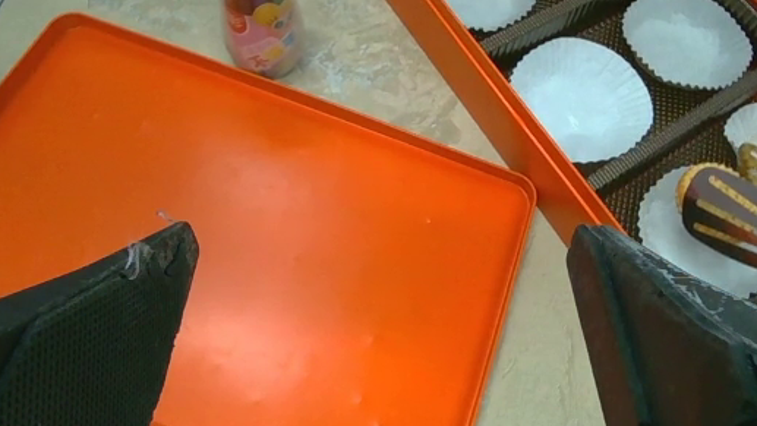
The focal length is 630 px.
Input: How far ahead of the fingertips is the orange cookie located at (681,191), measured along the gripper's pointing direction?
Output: 131 millimetres
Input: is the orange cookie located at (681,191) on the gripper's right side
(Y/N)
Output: Y
